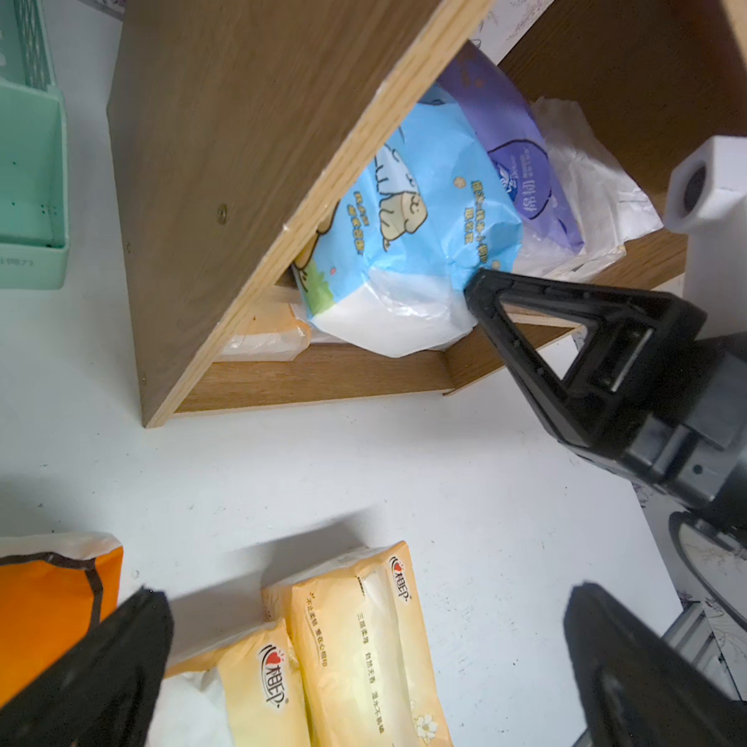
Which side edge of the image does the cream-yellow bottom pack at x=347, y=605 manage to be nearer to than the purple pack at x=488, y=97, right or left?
Left
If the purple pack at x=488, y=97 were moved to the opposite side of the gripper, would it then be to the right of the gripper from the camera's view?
No
